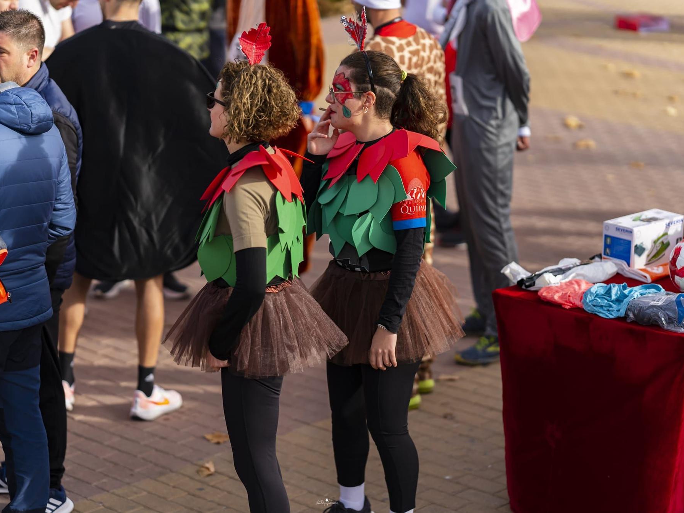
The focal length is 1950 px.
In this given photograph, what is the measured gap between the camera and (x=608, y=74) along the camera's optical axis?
29.4 m

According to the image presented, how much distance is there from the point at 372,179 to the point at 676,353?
123cm

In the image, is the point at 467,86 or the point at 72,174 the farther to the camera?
the point at 467,86

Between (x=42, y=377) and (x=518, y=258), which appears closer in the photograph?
(x=42, y=377)

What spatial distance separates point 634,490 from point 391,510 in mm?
919

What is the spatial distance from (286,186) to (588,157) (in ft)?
50.2

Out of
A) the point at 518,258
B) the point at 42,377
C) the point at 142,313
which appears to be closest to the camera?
the point at 42,377

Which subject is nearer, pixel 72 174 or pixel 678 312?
pixel 678 312

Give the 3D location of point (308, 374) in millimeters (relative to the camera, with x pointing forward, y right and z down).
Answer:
(11374, -193, 689)

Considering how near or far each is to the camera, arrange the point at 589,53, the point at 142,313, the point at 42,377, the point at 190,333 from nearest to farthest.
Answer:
the point at 190,333
the point at 42,377
the point at 142,313
the point at 589,53

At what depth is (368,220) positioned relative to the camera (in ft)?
22.6

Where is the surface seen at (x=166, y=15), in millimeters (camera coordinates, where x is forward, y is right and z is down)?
(13819, -1246, -1712)

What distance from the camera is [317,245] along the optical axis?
53.6ft

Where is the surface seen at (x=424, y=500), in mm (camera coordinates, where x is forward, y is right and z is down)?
(8362, 355, 1046)

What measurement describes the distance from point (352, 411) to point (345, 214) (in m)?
0.95

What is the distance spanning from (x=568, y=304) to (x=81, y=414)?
12.1 feet

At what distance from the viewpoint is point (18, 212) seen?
7.11m

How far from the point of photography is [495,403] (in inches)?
407

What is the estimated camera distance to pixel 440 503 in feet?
27.3

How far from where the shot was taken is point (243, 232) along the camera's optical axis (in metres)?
6.11

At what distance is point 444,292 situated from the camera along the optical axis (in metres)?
7.39

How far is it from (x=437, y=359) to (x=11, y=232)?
4956mm

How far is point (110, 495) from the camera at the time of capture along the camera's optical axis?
8563 mm
